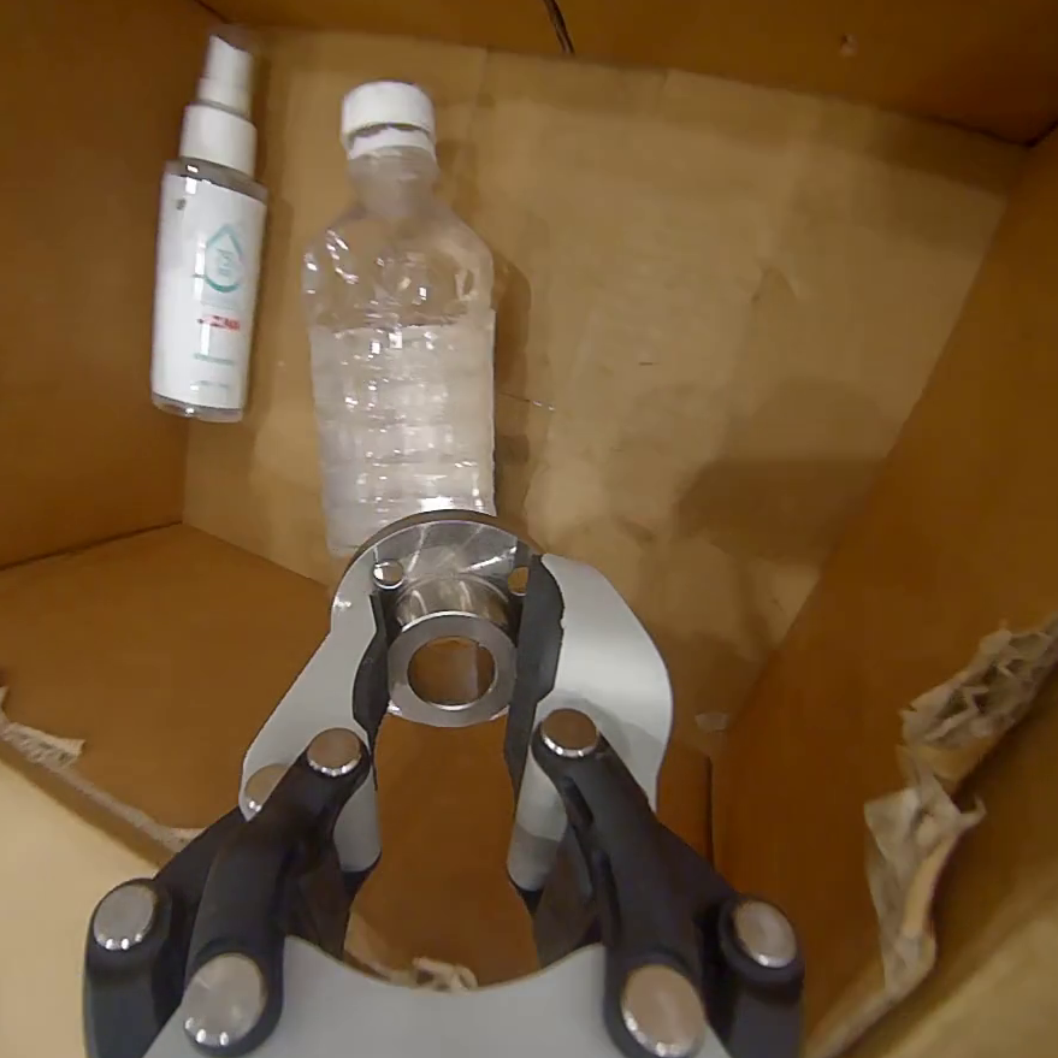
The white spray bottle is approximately 1.6 inches in width.
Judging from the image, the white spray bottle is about 5.9 inches long.
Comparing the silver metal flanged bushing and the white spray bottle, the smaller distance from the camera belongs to the silver metal flanged bushing.
